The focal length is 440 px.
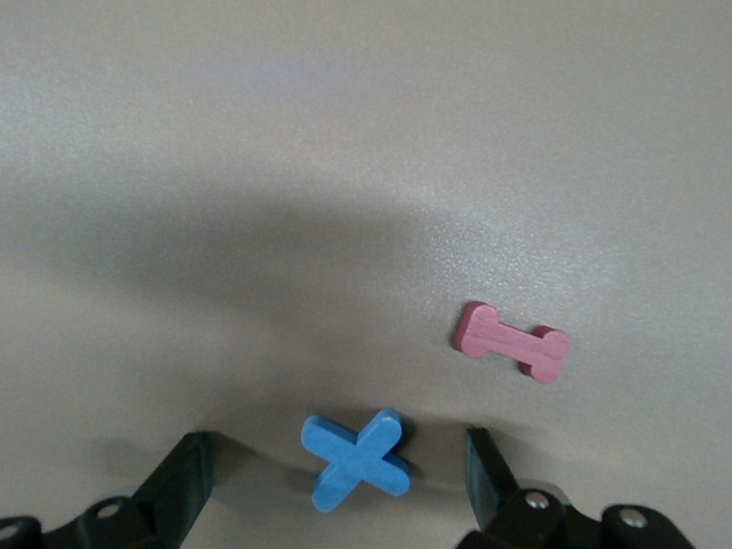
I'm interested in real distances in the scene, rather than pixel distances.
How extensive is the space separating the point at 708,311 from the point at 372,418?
117 mm

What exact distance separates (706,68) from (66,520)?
25.3cm

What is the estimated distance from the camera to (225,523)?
14.6 centimetres

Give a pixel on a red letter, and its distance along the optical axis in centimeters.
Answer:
[511, 340], 13.9 centimeters

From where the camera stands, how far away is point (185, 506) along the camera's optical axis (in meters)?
0.128

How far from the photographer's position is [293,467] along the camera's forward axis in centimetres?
14.5

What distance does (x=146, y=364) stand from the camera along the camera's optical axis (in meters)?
0.142

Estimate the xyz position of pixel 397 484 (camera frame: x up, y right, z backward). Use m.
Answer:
(-0.066, 0.009, -0.140)

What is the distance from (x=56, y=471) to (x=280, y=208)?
0.113 m

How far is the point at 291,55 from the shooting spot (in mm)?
136

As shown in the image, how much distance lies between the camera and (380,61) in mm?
137

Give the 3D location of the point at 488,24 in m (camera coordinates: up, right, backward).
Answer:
(0.079, 0.038, -0.137)

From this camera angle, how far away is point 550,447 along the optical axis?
0.147 m

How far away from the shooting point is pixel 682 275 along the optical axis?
144 millimetres

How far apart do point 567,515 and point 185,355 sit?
0.382ft
